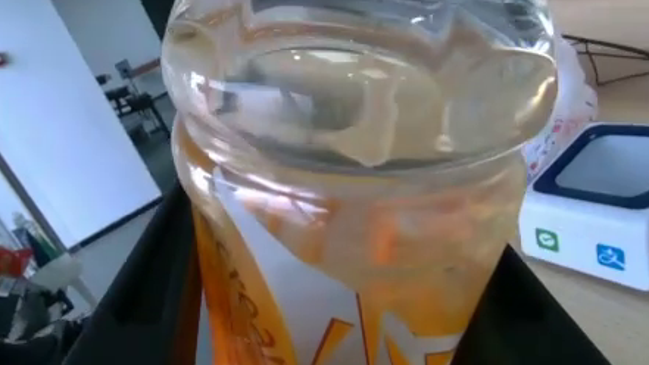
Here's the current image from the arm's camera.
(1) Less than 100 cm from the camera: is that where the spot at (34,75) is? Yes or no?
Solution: No
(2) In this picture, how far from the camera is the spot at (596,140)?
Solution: 40.8 cm
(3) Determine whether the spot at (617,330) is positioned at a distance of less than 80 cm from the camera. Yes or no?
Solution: Yes
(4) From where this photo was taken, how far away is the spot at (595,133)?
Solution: 41.5 cm
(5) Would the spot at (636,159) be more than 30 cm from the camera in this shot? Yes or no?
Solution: Yes
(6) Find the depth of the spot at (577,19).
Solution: 76.5 cm
